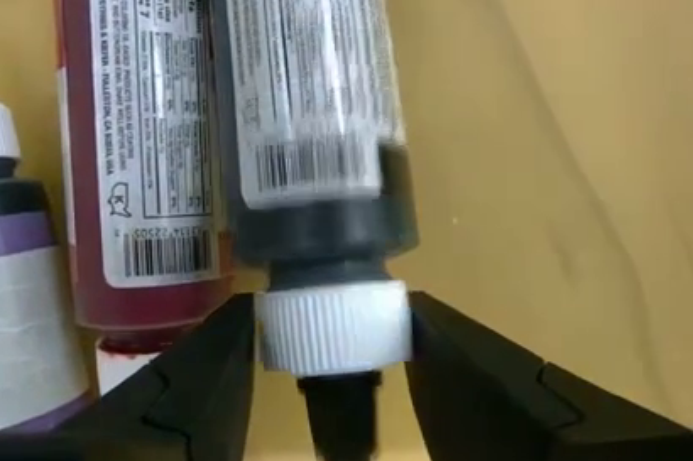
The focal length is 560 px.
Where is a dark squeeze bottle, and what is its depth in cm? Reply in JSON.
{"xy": [311, 117], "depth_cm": 9.1}
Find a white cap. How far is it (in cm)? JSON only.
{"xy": [333, 326], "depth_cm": 8.8}
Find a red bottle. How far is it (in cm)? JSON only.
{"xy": [149, 257], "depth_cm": 10.3}
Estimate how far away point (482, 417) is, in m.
0.074
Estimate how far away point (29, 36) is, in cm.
15.1
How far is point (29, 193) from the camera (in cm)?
13.1
